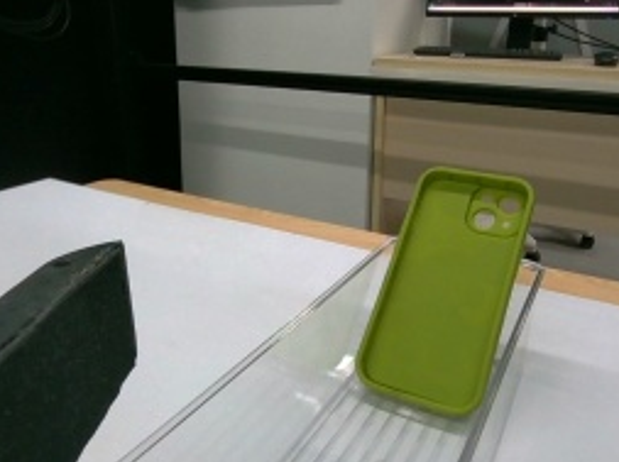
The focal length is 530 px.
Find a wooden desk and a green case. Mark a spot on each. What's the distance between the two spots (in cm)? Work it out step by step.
Wooden desk: at (603, 140), depth ≈ 131.4 cm
Green case: at (446, 289), depth ≈ 32.4 cm
Offset across the image ≈ 65.0 cm
Depth offset = 131.4 - 32.4 = 99.0 cm
Straight-line distance = √(offset across the image² + depth offset²) = √(65.0² + 99.0²) = 118.4 cm
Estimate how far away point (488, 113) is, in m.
1.431
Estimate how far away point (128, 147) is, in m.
1.644
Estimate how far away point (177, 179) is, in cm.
167.8
